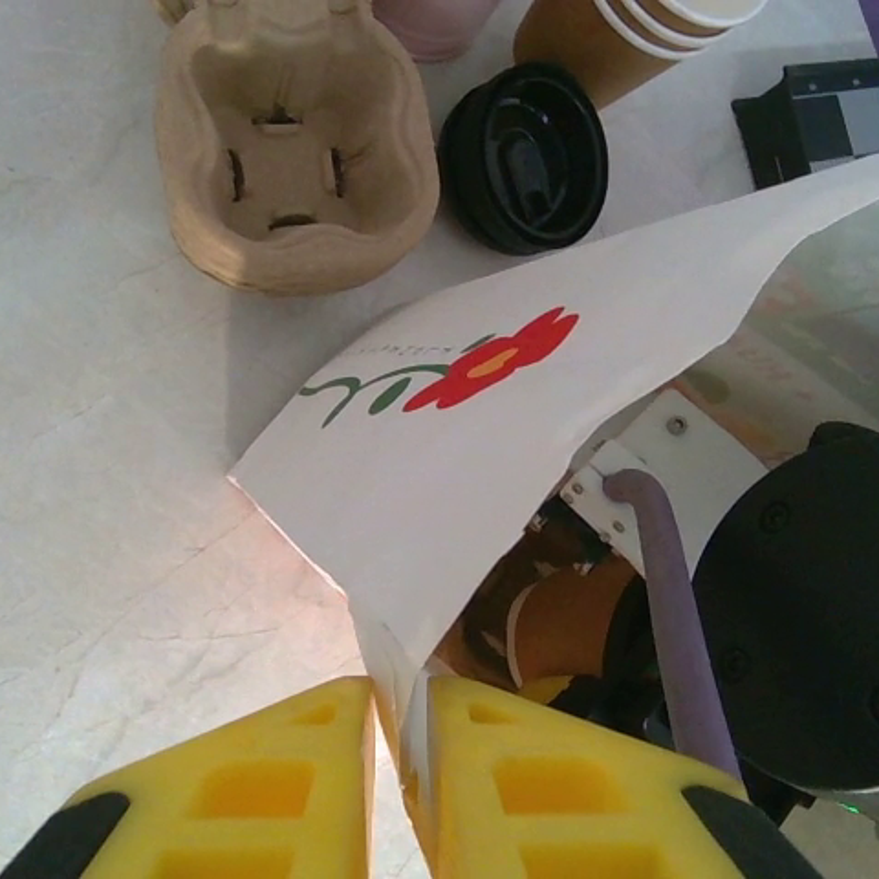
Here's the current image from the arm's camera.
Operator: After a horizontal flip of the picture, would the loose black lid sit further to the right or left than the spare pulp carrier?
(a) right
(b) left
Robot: b
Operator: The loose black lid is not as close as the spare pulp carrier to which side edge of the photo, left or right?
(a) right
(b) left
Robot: b
